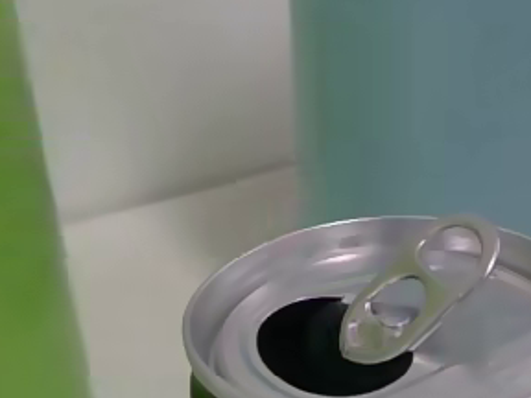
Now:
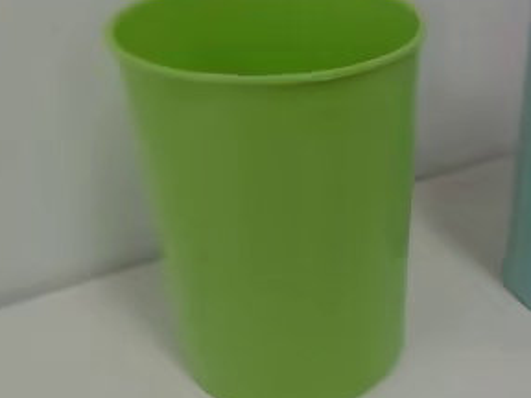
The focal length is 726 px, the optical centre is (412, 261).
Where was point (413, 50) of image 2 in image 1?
out of view
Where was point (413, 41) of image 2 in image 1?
out of view
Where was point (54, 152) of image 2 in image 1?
out of view
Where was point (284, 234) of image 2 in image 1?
out of view
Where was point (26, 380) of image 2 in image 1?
out of view
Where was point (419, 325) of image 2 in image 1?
out of view
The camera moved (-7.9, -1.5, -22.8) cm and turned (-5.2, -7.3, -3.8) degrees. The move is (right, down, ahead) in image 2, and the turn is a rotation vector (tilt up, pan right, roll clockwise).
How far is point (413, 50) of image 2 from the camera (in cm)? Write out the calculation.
In image 1: out of view, so can't triangulate
Estimated depth ≈ 35.4 cm
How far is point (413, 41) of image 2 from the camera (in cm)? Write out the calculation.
In image 1: out of view, so can't triangulate
Estimated depth ≈ 35.5 cm
